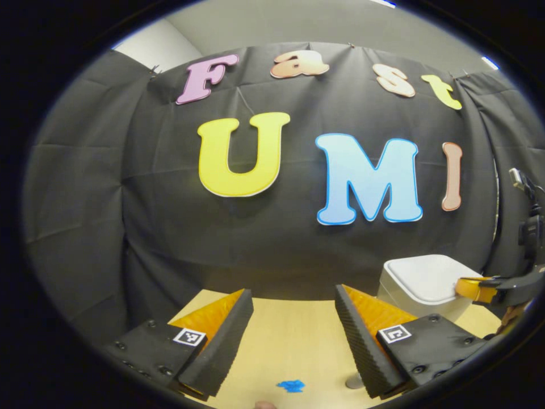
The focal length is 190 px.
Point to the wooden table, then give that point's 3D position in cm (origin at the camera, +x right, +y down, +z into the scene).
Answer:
[292,340], at (4.3, 45.9, 39.4)

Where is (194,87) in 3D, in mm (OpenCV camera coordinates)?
(-384, -615, 620)

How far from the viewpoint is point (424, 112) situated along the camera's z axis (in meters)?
0.464

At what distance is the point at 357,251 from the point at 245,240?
14.85 inches

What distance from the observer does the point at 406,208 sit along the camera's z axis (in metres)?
0.484

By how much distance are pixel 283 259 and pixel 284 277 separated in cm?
7.8

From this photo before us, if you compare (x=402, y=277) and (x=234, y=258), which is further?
(x=234, y=258)

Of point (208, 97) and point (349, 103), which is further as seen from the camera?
point (208, 97)

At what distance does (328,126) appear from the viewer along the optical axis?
547 mm

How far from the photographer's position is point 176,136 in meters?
0.626

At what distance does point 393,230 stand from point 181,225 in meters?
0.749

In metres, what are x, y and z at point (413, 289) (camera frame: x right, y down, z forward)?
(0.240, 0.169, 0.211)

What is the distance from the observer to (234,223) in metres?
0.595

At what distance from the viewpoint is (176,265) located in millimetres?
642

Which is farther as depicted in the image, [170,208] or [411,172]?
[170,208]

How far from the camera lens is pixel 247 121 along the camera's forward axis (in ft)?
1.942

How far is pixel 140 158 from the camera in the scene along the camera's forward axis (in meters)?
0.651

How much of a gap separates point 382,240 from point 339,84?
68.9cm
